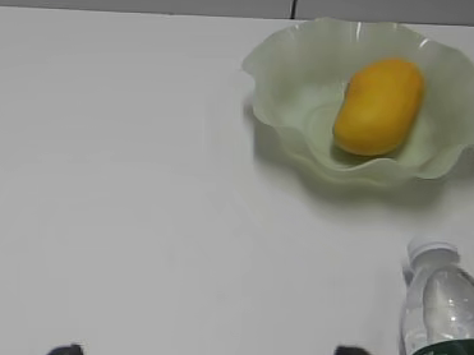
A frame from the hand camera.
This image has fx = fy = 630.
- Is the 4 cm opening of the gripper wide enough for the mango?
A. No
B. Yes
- A.
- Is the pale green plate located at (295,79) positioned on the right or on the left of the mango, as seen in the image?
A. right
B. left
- B.
